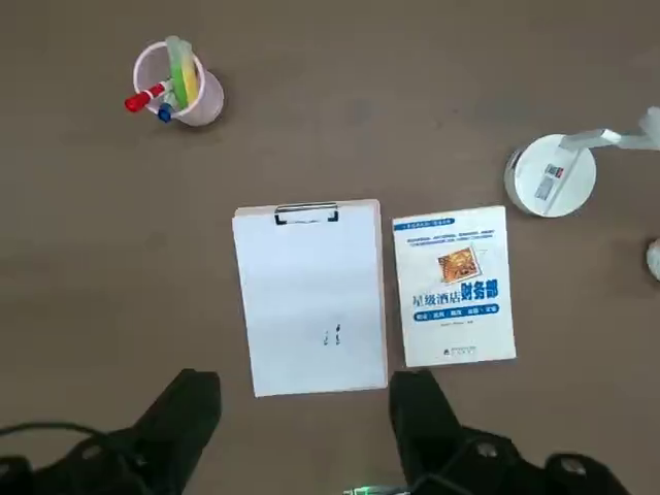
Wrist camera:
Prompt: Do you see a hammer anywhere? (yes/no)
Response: No

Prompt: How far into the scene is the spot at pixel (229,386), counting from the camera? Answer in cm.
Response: 66.0 centimeters

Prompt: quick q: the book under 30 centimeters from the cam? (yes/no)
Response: No

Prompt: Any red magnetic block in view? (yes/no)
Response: No

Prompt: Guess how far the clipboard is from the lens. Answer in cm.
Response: 62.8 centimeters

